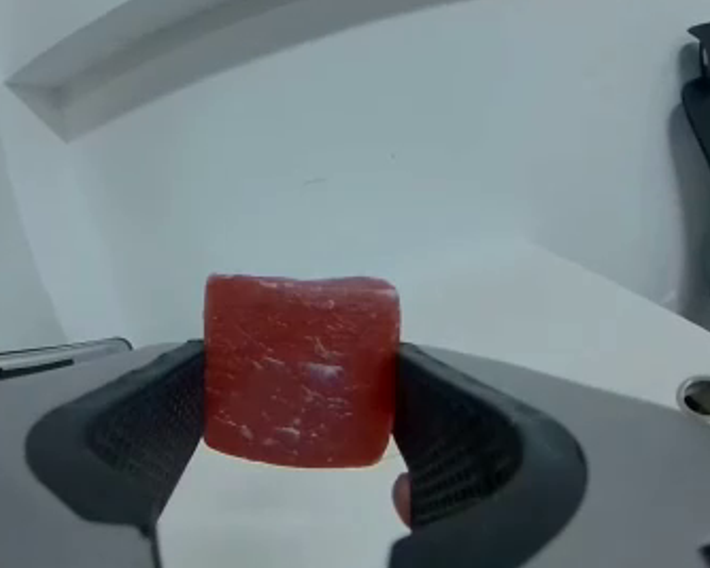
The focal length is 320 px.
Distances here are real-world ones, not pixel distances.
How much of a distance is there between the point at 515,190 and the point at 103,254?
0.98m

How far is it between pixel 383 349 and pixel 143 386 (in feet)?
0.24

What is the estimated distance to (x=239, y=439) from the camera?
0.11 metres

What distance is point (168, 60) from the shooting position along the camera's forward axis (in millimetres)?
500

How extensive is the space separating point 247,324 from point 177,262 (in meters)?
0.69

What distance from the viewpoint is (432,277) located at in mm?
704

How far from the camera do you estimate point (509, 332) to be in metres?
0.49

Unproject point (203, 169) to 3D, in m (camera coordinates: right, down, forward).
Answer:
(-0.323, -0.232, 0.600)

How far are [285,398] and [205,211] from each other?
633 millimetres

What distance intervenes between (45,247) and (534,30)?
1.17 m

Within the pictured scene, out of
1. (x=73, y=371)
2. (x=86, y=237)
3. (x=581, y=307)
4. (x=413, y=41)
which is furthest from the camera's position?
(x=86, y=237)

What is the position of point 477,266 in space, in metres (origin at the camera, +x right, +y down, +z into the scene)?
(0.262, -0.029, 0.691)

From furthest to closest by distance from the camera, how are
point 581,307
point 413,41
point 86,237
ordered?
point 86,237 > point 413,41 > point 581,307

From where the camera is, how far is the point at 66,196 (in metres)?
0.56

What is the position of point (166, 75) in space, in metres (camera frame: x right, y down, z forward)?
(-0.405, -0.428, 0.513)

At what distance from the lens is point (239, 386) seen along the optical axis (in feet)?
0.36

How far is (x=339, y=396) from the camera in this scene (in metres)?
0.11

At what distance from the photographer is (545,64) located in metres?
0.55

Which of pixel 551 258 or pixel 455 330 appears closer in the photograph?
pixel 455 330

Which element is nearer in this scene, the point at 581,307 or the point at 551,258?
the point at 581,307

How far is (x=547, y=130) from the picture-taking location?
0.61 meters

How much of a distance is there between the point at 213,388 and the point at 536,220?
751mm
